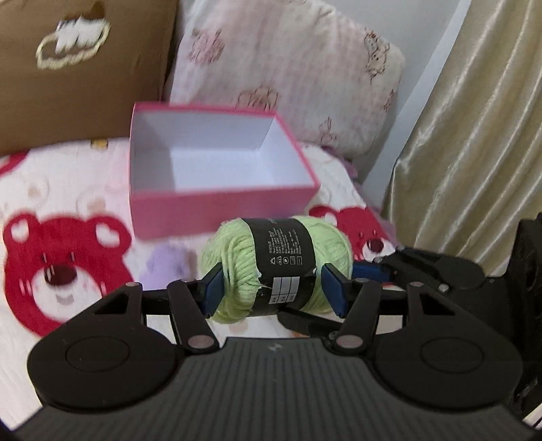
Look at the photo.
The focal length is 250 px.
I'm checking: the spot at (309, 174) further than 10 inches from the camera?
yes
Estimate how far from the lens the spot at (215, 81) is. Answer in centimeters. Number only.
45.5
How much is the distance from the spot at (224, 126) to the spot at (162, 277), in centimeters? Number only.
31.6
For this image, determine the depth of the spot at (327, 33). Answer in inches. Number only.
18.1
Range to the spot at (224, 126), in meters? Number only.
0.477
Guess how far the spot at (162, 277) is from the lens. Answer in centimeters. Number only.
28.8
